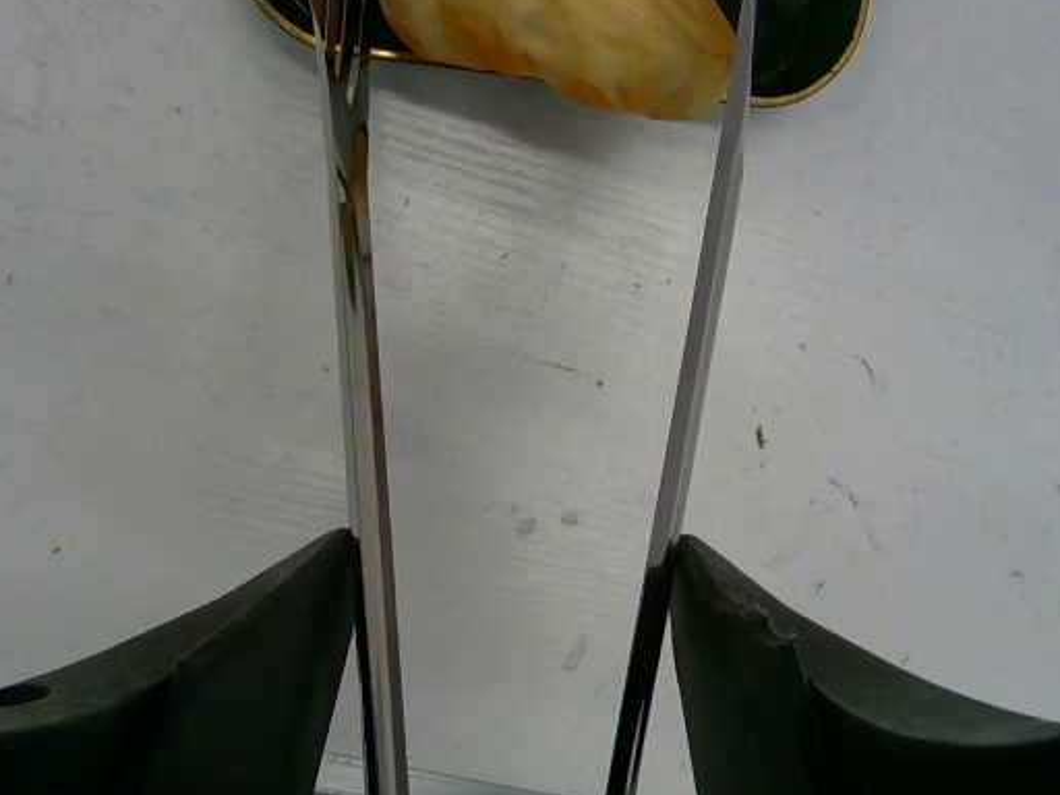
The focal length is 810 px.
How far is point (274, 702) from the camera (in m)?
0.11
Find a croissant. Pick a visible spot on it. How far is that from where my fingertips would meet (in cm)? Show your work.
Where the fingertips would meet: pixel (510, 553), depth ≈ 14.9 cm
Croissant: pixel (624, 32), depth ≈ 18.9 cm
Forward = object depth - fingertip depth = 18.9 - 14.9 = 4.0 cm
Right of the fingertips ≈ 2.5 cm
Down from the fingertips ≈ -11.8 cm
Total distance = √(forward² + right² + down²) = √(4.0² + 2.5² + (-11.8)²) = 12.7 cm
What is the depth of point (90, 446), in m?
0.26
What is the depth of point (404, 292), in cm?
26.0
